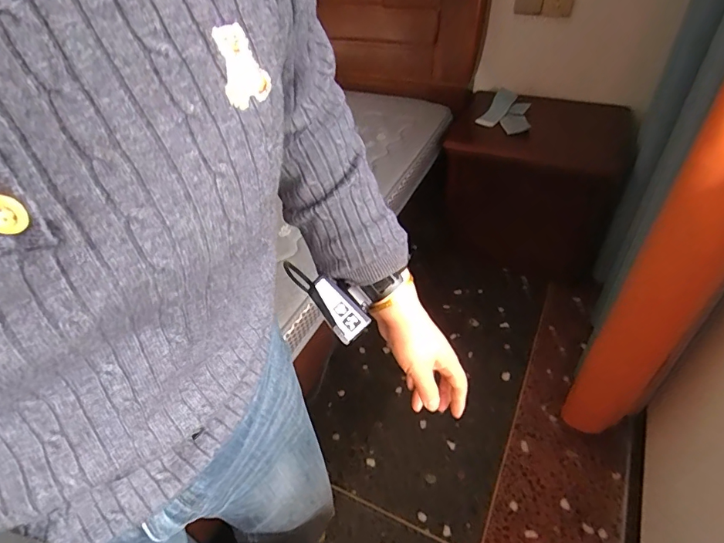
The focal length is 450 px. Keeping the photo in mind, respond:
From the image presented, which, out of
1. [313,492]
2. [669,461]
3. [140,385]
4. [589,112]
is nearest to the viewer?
[140,385]

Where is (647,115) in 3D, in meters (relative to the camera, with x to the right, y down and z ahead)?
(0.738, -0.403, 1.159)

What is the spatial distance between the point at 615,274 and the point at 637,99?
18.60 inches

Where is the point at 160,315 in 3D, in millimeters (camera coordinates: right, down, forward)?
(-94, 21, 209)

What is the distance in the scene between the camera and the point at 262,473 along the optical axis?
0.493 metres

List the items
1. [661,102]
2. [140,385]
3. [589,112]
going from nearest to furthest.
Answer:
1. [140,385]
2. [661,102]
3. [589,112]

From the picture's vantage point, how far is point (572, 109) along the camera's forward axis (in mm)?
1359

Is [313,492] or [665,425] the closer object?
[313,492]

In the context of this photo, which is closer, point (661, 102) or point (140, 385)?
point (140, 385)

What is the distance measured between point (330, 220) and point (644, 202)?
985mm

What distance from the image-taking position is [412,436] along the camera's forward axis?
115.8 cm

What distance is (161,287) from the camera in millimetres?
180

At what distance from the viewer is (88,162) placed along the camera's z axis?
151 millimetres

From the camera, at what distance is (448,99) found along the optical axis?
1.428 m

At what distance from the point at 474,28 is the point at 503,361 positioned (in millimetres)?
978

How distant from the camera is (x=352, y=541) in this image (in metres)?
1.005

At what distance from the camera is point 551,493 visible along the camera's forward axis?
1034mm

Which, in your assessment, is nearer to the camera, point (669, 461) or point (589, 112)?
point (669, 461)

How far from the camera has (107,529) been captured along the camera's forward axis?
27.5cm

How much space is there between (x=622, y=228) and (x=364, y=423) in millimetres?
858

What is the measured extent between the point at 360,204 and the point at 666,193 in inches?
35.05

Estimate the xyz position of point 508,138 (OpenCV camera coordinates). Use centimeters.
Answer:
(43.3, -39.4, 132.9)

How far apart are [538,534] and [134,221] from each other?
1.119m
